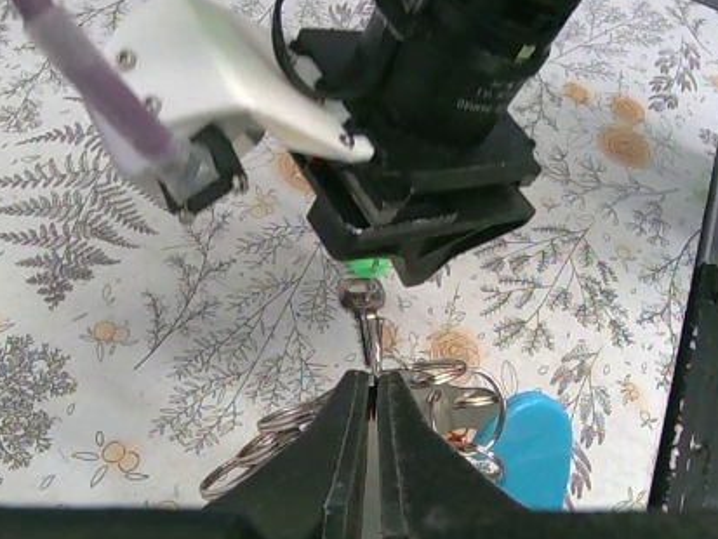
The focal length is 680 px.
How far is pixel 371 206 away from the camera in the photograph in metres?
0.21

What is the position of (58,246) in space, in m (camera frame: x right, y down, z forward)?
(-0.150, -0.011, 0.344)

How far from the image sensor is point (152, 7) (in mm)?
193

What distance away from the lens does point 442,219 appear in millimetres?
242

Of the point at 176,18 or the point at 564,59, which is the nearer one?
the point at 176,18

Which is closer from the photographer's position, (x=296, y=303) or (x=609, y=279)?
(x=296, y=303)

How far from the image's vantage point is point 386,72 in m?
0.22

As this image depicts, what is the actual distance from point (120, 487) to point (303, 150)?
6.66 inches

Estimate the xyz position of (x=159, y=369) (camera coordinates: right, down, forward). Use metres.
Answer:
(-0.092, 0.046, 0.314)

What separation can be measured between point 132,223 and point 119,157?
0.18 m

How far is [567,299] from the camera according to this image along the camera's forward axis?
37.6 centimetres

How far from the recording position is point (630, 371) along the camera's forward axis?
1.165 feet

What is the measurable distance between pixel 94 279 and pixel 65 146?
0.09 metres

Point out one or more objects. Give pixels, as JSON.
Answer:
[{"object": "keyring", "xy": [456, 393]}]

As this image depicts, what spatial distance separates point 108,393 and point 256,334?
72mm

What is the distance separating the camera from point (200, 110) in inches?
7.11

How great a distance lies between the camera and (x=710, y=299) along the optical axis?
1.286ft

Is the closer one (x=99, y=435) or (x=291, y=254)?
(x=99, y=435)
